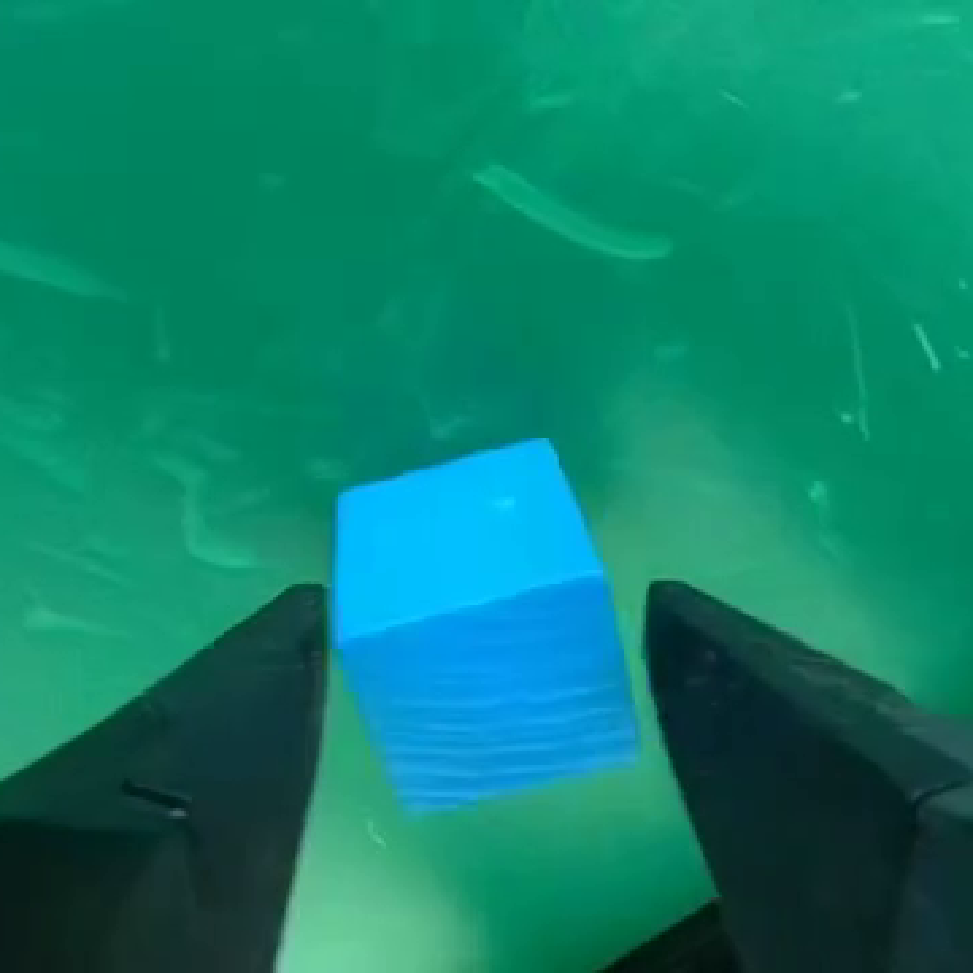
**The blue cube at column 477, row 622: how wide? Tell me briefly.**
About 0.032 meters.

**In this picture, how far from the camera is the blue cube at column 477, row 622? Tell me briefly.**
Roughly 0.099 meters.

